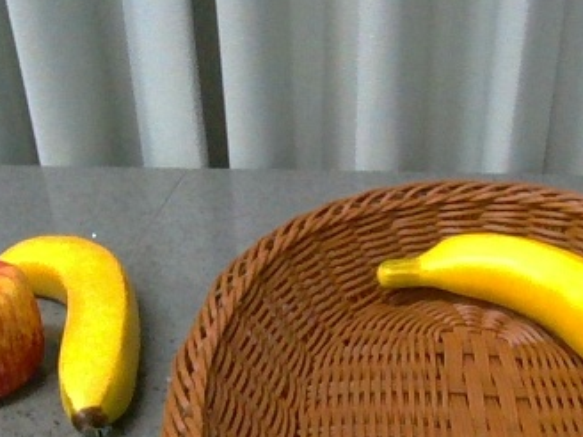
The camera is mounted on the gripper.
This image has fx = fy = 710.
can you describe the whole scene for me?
a brown woven basket with a yellow banana in it sits on a grey surface. to the left, another banana lies next to a red and yellow apple that's partly cut off by the edge of the photo. pale grey curtains hang in the background.
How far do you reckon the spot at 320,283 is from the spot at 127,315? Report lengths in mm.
About 103 mm.
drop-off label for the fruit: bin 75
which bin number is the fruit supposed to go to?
the fruit is supposed to go to bin 75.
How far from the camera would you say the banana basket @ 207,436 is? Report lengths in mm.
About 247 mm.
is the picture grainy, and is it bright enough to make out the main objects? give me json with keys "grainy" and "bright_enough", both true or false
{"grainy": true, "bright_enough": true}
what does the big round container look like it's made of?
it looks like woven wicker or a wicker-like material.
